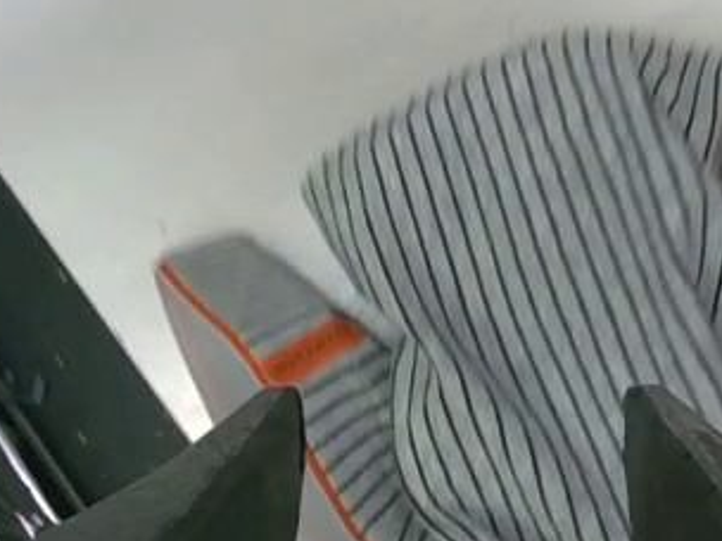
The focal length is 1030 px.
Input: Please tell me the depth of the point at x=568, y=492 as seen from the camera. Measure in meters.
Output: 0.249
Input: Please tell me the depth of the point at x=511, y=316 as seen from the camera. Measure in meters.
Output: 0.261
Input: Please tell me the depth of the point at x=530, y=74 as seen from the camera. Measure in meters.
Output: 0.275
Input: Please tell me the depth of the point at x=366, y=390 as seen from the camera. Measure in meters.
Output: 0.265
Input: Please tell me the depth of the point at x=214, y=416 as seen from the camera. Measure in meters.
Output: 0.311
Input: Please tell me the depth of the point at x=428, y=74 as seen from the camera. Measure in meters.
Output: 0.329
